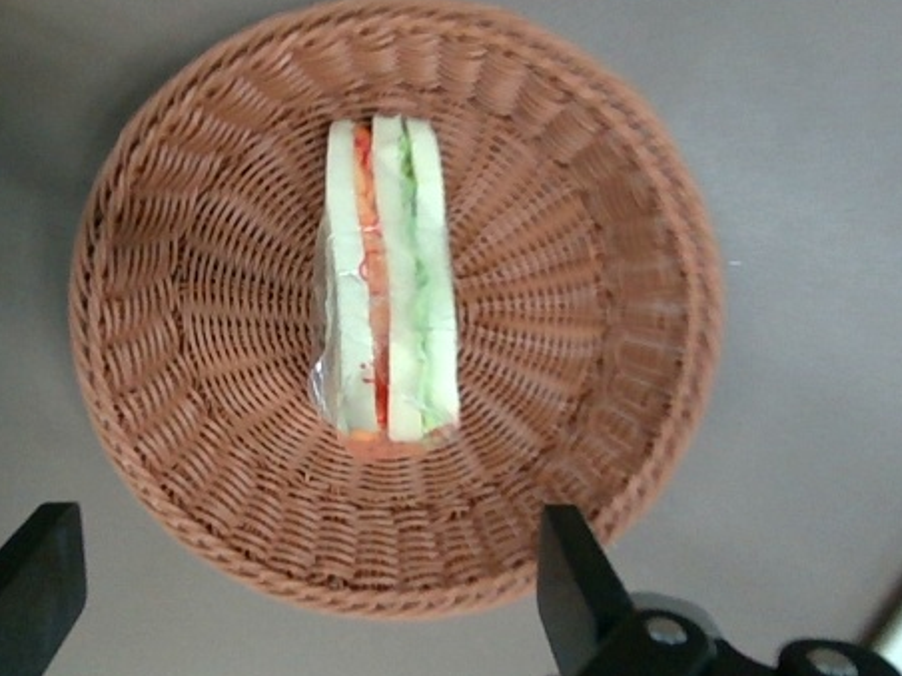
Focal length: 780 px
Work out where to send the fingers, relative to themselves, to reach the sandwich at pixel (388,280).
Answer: It needs 1.8cm to the right, 2.3cm up and 14.9cm forward.
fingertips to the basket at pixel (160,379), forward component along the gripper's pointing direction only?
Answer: About 22.3cm, forward only.
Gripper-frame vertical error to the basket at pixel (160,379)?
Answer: The up/down move of the end effector in its own frame that lines it up with the basket at pixel (160,379) is 4.1cm down.
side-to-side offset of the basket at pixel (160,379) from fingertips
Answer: Should be 9.4cm to the left.
